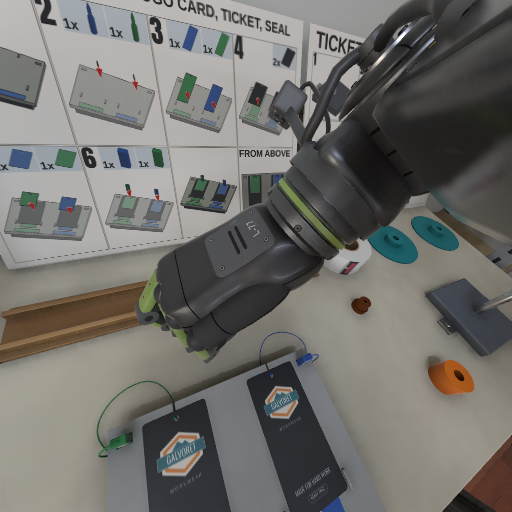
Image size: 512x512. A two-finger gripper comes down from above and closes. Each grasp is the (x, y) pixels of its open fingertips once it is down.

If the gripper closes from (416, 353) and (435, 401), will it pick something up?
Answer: No

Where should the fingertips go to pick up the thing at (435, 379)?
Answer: [[431, 355], [461, 405]]

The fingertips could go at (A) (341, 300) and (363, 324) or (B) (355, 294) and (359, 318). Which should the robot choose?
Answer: B

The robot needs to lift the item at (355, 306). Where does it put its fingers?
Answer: [[348, 295], [370, 318]]

